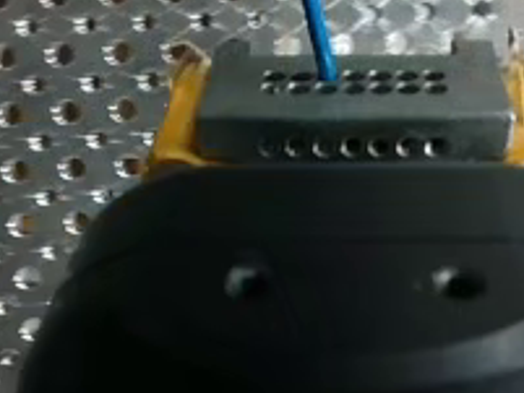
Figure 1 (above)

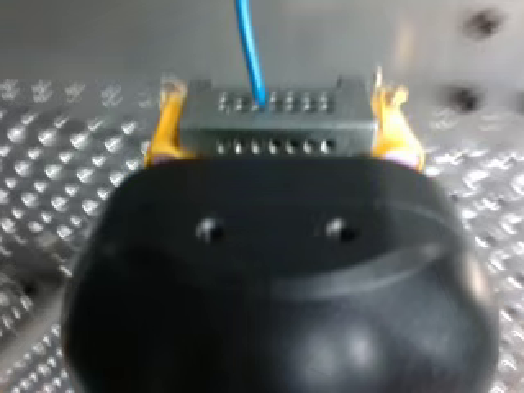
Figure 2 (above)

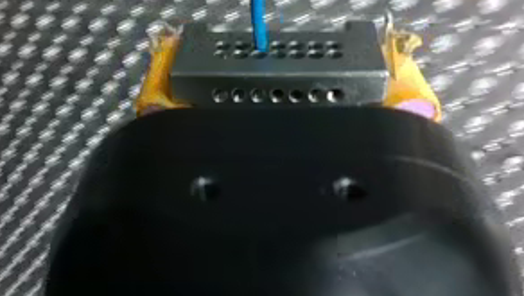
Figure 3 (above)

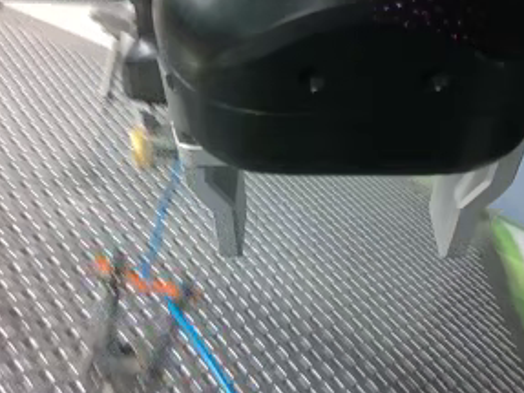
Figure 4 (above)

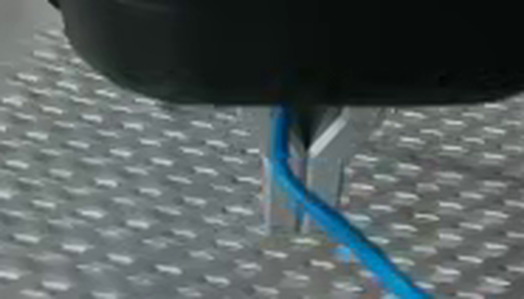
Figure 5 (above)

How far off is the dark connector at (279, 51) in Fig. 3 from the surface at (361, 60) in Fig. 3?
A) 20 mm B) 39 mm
A)
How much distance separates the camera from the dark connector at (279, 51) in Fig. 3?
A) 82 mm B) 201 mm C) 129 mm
C)
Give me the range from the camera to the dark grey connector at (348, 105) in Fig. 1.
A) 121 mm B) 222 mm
A)
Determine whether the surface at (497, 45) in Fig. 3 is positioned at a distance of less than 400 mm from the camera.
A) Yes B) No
A)
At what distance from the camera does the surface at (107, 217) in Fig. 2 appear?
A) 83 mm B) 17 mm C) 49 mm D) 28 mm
A)
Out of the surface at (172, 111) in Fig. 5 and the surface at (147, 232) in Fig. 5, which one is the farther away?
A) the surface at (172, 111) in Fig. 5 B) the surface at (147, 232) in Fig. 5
A)
